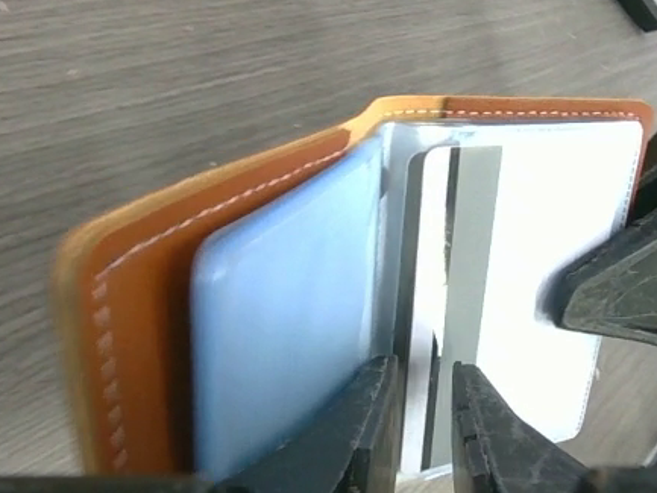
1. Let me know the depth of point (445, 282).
About 14.0 cm from the camera.
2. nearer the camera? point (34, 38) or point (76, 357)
point (76, 357)
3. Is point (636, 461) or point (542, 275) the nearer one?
It's point (542, 275).
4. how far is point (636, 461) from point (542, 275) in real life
My estimate is 38.6 cm.
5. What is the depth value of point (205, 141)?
25.5 cm.
